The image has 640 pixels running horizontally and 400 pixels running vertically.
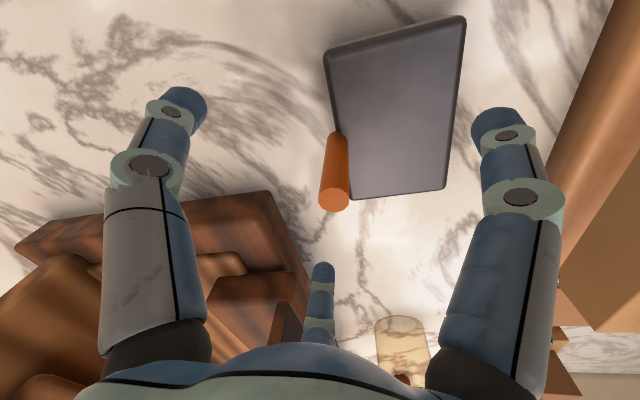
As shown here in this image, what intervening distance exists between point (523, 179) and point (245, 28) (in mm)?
196

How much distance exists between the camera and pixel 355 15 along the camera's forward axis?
0.523ft

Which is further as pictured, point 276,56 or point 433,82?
point 276,56

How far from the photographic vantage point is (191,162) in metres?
0.25

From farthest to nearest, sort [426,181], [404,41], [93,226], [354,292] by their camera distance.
[354,292]
[93,226]
[426,181]
[404,41]

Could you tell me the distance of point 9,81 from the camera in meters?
0.21

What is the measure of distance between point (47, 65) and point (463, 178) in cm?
39.3

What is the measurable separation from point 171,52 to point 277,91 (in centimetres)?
8.7

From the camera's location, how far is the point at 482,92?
0.18 meters

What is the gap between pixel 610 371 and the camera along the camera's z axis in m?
2.34

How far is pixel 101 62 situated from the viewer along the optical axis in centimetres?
19.2

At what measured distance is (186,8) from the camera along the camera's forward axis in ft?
0.54

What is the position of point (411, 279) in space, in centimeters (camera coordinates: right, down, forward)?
(13.8, 12.0, 34.5)

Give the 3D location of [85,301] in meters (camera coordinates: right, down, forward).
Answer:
(-0.285, 0.123, 0.278)

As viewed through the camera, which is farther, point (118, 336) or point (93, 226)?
point (93, 226)

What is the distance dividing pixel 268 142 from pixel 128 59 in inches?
5.05

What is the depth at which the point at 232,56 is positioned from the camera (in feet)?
0.59

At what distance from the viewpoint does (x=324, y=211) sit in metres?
0.28

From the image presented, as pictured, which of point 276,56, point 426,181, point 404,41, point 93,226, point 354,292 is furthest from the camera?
point 354,292

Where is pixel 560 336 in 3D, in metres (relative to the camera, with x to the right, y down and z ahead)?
(1.395, 0.792, 1.327)

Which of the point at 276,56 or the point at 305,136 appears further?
the point at 305,136

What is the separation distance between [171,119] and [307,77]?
0.13m

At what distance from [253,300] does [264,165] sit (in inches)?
5.44
